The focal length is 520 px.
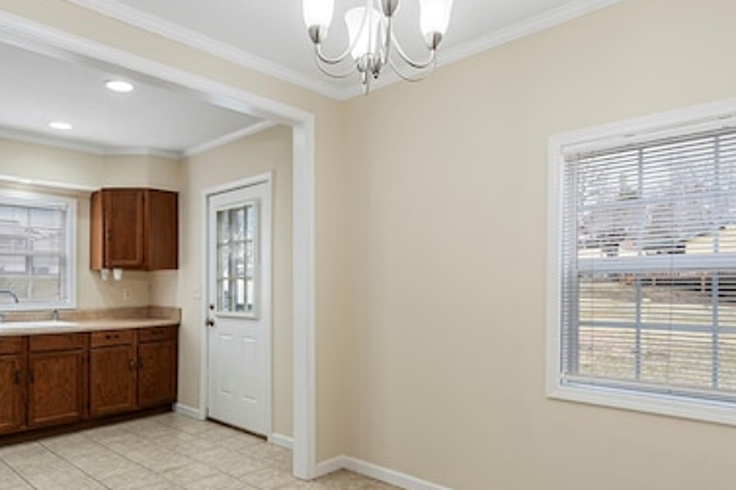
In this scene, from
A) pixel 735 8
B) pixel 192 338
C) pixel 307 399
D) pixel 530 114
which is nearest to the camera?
pixel 735 8

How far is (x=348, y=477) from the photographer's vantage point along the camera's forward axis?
3470 millimetres

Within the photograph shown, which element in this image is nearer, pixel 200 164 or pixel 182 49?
pixel 182 49

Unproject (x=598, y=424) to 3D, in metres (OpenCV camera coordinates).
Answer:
(1.12, 0.89, 2.57)

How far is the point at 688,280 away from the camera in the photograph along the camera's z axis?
245 centimetres

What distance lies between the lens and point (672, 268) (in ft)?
8.17

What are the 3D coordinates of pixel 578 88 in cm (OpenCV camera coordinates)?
(104, -77, 275)

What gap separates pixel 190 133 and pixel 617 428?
404 centimetres

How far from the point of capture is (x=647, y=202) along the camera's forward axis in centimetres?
257

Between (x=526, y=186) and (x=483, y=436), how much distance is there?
142 cm

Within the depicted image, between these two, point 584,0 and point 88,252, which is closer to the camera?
point 584,0

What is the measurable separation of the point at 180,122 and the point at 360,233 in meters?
1.93

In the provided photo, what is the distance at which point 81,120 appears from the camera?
4306 millimetres

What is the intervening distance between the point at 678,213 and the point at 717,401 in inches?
33.2

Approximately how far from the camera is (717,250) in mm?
2381

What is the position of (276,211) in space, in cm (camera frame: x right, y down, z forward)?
(-78, -26, 434)

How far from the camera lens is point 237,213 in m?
4.77

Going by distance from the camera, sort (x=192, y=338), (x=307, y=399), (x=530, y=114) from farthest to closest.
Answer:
(x=192, y=338)
(x=307, y=399)
(x=530, y=114)

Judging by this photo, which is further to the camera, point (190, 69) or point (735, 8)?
point (190, 69)

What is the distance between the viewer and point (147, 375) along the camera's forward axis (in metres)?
4.86

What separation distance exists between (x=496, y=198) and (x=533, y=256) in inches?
15.5

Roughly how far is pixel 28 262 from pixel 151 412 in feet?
6.18

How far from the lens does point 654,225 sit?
8.35ft
